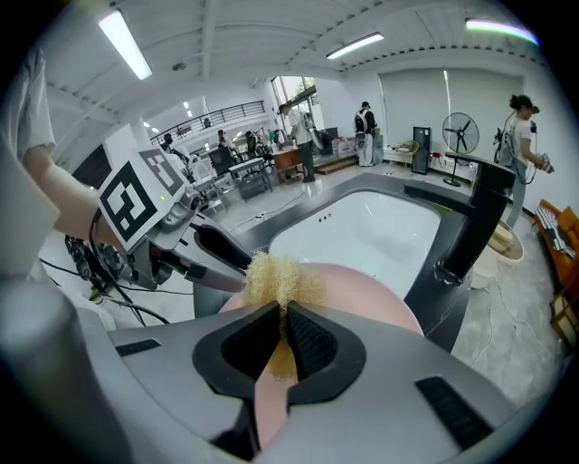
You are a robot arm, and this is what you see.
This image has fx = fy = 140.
In terms of distance to the camera, which is greater: the spot at pixel [377, 164] or the spot at pixel [327, 154]?
spot at pixel [327, 154]
Distance to the spot at pixel [336, 157] exceeds distance to the spot at pixel [264, 175] by how much in m? No need to be exact.
0.5
Looking at this photo, what's the depth of the spot at pixel [404, 149] in m? No need to be exact.
2.5
How far from the spot at pixel [377, 164] is the spot at pixel [404, 149] in m? No need to be exact.
0.8
what is distance of the spot at pixel [189, 133] to the camera
(Unit: m) No need to be exact.
3.4
how far apart the spot at pixel [215, 196] and the spot at pixel [336, 157]
(Unit: m) No need to be exact.
3.4
camera to the spot at pixel [215, 196] distance pls
(Unit: m) No need to be exact.
2.8
